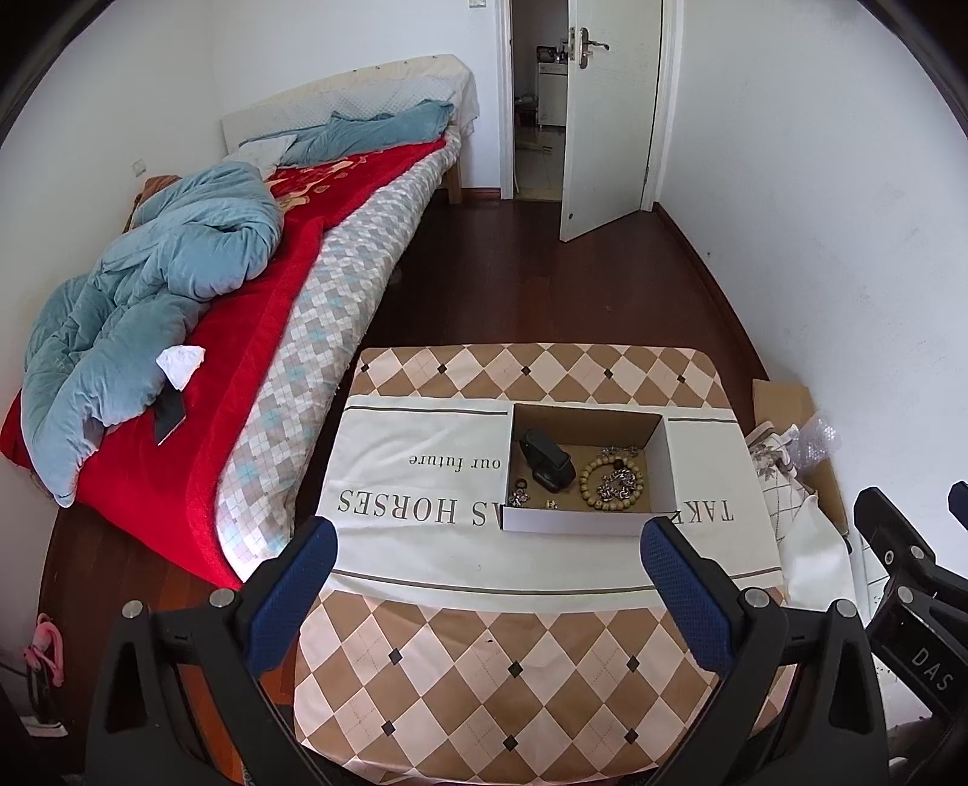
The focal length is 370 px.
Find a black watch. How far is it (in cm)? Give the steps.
Position in the image: (547, 463)
Edges: (520, 440), (571, 483)
Size in the image = sqrt((571 - 520)^2 + (483 - 440)^2) = 67 px
Physical size: about 7.6 cm
Depth = focal length * physical size / size in the image = 370 * 7.6 / 67 = 42.0 cm
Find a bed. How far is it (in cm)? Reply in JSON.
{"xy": [199, 338], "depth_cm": 55.5}
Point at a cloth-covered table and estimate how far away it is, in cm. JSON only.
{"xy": [472, 652], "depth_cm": 31.2}
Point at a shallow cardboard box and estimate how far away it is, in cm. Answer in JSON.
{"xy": [662, 469], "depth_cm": 37.7}
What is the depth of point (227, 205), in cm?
57.8
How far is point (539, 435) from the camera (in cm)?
40.1
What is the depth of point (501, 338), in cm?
124.0
